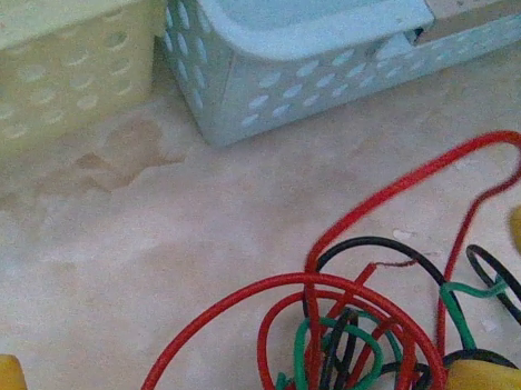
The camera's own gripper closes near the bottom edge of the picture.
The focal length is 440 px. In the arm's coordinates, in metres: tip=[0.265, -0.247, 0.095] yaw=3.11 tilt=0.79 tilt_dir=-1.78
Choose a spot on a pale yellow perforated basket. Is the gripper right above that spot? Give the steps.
Pale yellow perforated basket: pixel (56, 29)
Where the gripper would land: (196, 373)
Error right in the image ≈ -0.047 m
Error up in the image ≈ 0.085 m
Image right, in the arm's axes = (cos(yaw), sin(yaw)) = (cos(3.11), sin(3.11)) = (-1.000, 0.032)
Image up, in the arm's axes = (-sin(yaw), cos(yaw)) = (-0.032, -1.000)
Move = error right × image right + error up × image up = -0.047 × (-1.000, 0.032) + 0.085 × (-0.032, -1.000) = (0.044, -0.087) m
Target = tip + move = (0.265, -0.247) + (0.044, -0.087) = (0.309, -0.334) m
Length of the move = √(0.044² + (-0.087)²) = 0.097 m
Lined up (within 0.02 m)? 0.097 ≥ 0.02, so no
